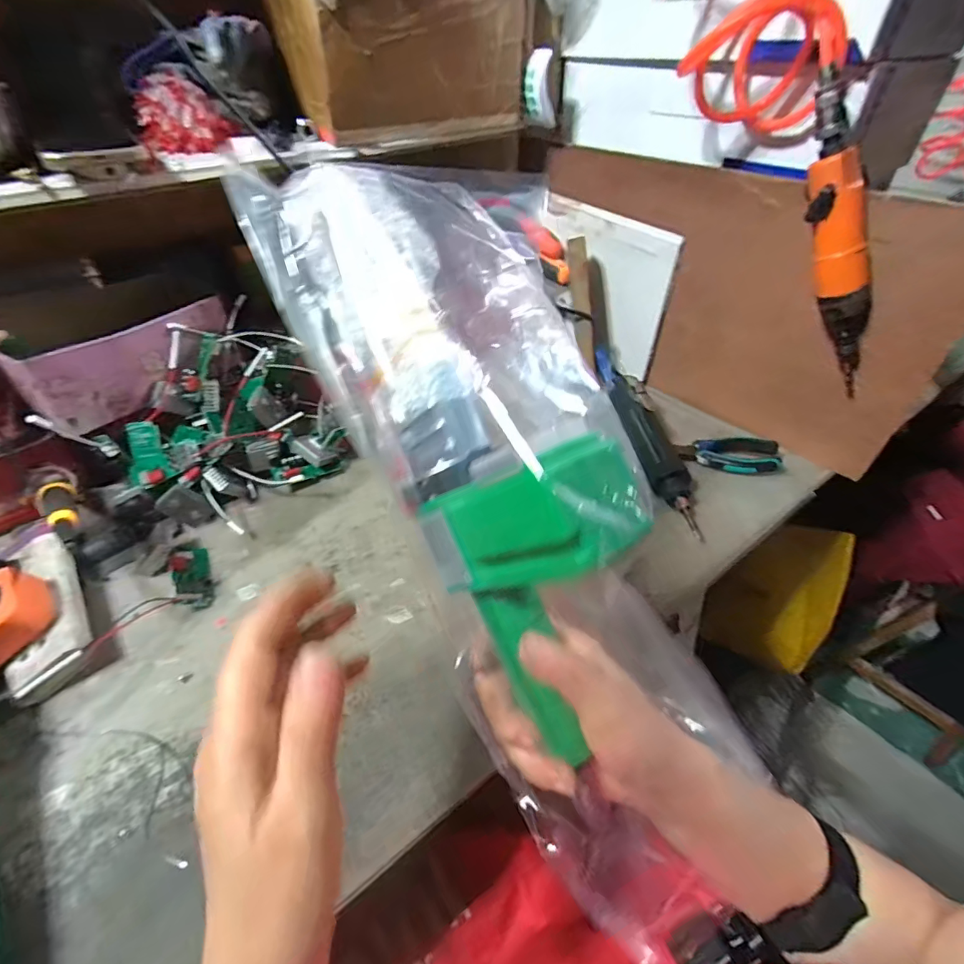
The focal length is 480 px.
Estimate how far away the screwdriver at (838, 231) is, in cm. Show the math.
Opposite edges: (829, 63), (852, 398)
Real span parallel to the image plane: about 29.9 cm
Span in pixels = sqrt((852 - 829)^2 + (398 - 63)^2) = 336 px
Depth = focal length * real span / span in pixels = 480 * 29.9 / 336 = 42.7 cm
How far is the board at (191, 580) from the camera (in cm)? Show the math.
Opposite edges: (185, 543), (197, 609)
Real span parallel to the image plane: about 6.4 cm
Span in pixels = sqrt((197 - 185)^2 + (609 - 543)^2) = 67 px
Depth = focal length * real span / span in pixels = 480 * 6.4 / 67 = 45.9 cm
